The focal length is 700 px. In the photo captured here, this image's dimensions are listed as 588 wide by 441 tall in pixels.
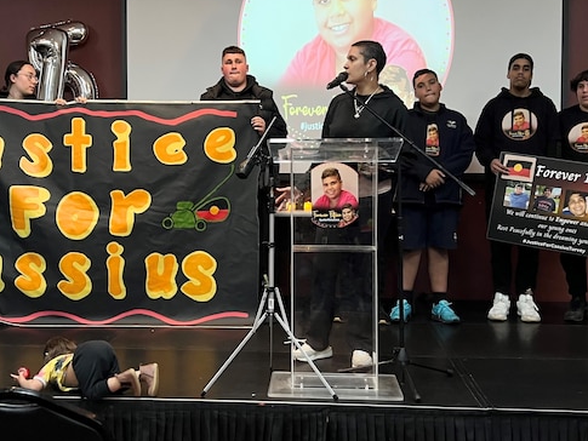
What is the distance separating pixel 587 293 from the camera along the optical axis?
4809 mm

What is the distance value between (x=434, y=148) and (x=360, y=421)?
204cm

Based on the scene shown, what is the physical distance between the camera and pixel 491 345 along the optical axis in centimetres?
348

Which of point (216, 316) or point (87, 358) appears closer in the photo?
point (87, 358)

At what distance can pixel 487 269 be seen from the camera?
487cm

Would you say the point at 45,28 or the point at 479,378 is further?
the point at 45,28

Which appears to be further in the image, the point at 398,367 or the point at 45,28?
the point at 45,28

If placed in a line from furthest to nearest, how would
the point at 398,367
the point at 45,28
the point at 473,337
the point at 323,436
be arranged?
the point at 45,28
the point at 473,337
the point at 398,367
the point at 323,436

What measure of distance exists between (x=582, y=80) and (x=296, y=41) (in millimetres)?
1826

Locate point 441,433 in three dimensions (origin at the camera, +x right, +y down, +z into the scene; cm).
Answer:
(52, 75, 252)

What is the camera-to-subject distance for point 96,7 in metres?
4.85

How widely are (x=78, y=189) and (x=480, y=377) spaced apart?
2.29m

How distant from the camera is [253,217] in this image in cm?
383

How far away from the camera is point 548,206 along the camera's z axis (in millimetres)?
4027

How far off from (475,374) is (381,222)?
76 cm

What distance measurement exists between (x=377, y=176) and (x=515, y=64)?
6.22ft

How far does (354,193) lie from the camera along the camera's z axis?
272cm

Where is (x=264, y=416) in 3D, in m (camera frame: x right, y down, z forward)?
(-0.11, 0.71, 2.54)

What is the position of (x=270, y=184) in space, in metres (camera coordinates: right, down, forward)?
(-0.09, -0.14, 2.78)

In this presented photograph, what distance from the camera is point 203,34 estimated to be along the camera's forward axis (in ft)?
15.8

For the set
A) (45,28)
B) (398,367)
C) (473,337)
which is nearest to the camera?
(398,367)

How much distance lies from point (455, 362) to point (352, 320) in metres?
0.65

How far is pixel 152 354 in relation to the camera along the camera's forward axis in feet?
10.5
